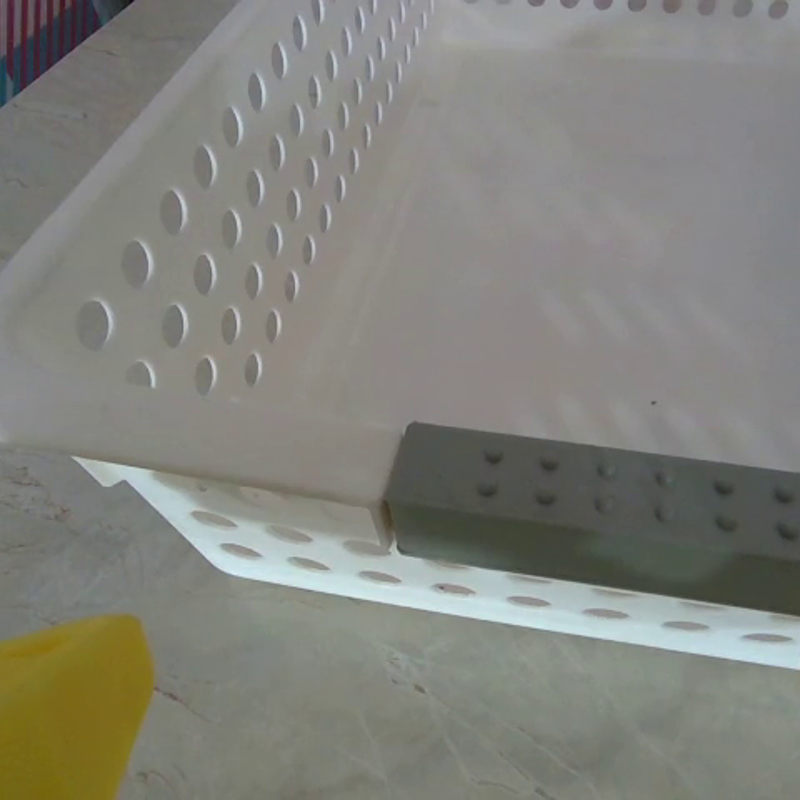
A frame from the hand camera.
Which vertical rule-of-thirds line is the grey bar nearer to: left or right?
=> right
If this image were projected onto a see-through screen, is the grey bar on the right or left for viewers on the projector's side?
=> right
